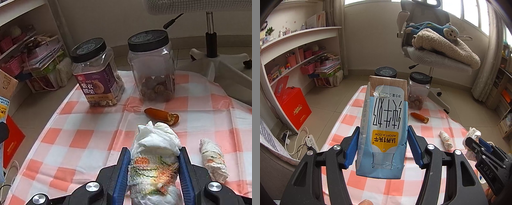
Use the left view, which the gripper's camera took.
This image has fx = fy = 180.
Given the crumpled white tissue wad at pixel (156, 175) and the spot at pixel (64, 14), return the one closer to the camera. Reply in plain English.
Between the crumpled white tissue wad at pixel (156, 175) and the spot at pixel (64, 14), the one that comes first in depth is the crumpled white tissue wad at pixel (156, 175).
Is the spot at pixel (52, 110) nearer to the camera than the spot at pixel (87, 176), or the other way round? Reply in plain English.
Between the spot at pixel (87, 176) and the spot at pixel (52, 110), the one closer to the camera is the spot at pixel (87, 176).
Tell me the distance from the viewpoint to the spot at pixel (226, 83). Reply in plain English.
From the lens, the spot at pixel (226, 83) is about 79.4cm away.
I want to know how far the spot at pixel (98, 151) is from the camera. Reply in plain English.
Relative to the camera, the spot at pixel (98, 151) sits at a depth of 38.2cm.
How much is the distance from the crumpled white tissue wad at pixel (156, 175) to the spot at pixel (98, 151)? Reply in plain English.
In the real scene, the crumpled white tissue wad at pixel (156, 175) and the spot at pixel (98, 151) are separated by 30.1cm, point to point.
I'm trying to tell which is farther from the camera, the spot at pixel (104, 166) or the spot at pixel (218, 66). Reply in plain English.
Depth comparison of the spot at pixel (104, 166) and the spot at pixel (218, 66): the farther is the spot at pixel (218, 66).
